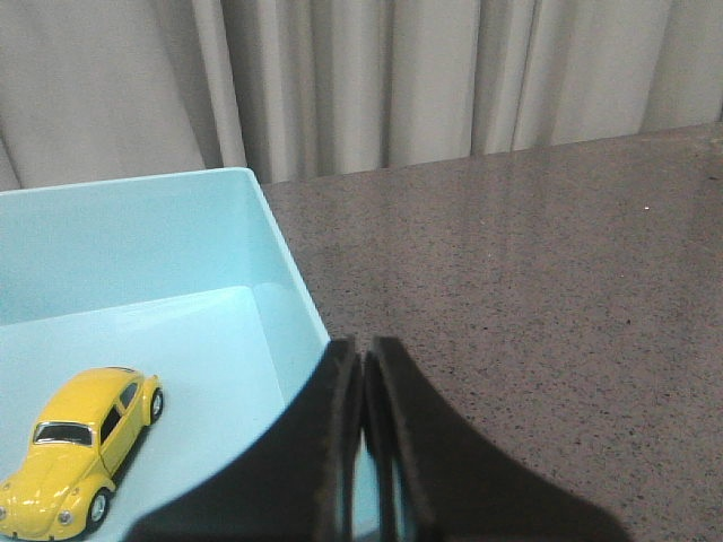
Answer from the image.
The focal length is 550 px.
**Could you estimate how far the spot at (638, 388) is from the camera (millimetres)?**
348

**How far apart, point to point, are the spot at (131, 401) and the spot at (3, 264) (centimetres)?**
16.7

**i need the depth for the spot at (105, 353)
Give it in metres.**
0.379

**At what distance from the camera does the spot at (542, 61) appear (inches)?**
29.5

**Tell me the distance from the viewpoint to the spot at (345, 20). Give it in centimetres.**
64.0

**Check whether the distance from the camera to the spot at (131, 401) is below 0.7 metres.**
Yes

